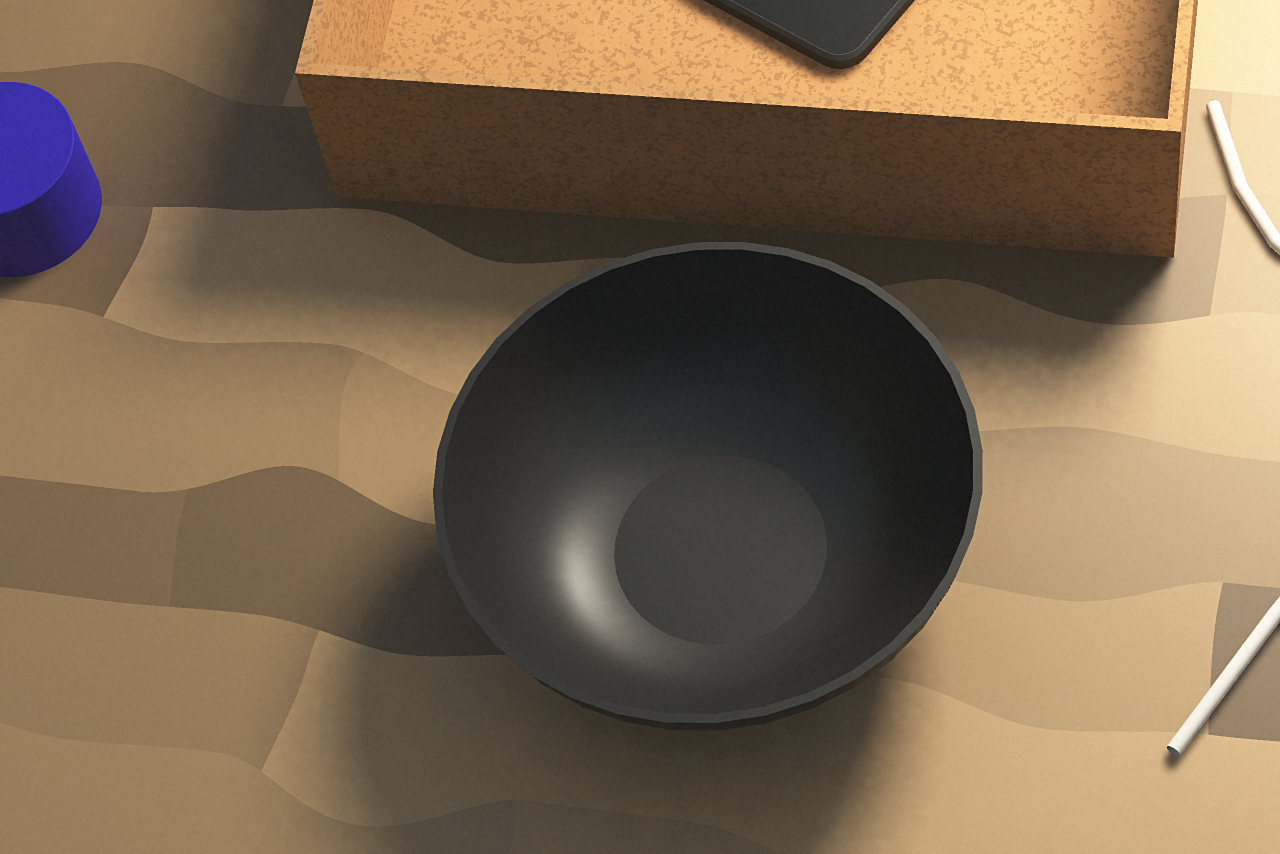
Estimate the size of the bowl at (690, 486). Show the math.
Actual size ≈ 17.5 cm
Opposite edges: (433, 486), (981, 486)
Size in pixels = 981 - 433 = 548 px
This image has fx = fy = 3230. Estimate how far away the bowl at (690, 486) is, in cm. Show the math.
Distance from the camera = focal length × actual size / size in pixels = 3230 × 17.5 / 548 = 103.1 cm
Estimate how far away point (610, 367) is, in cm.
109.3
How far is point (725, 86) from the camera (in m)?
1.172
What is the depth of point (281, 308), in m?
1.149
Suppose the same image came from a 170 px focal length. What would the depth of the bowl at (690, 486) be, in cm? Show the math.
Distance from the camera = focal length × actual size / size in pixels = 170 × 17.5 / 548 = 5.4 cm
